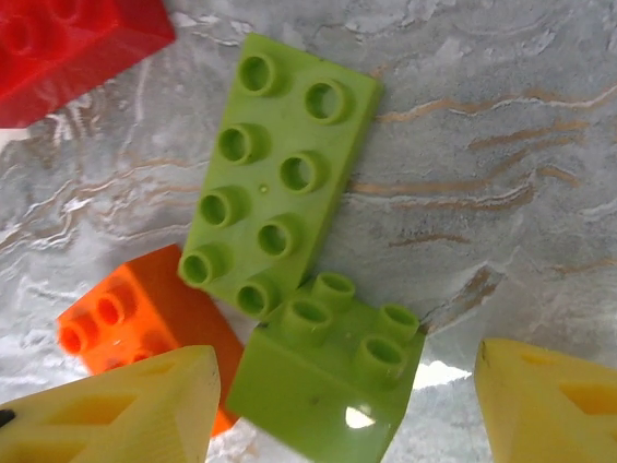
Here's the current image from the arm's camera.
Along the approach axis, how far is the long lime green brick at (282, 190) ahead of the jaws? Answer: about 1.8 cm
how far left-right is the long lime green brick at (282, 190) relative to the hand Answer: left 1.4 cm
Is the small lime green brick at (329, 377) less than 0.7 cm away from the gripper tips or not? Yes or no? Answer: no
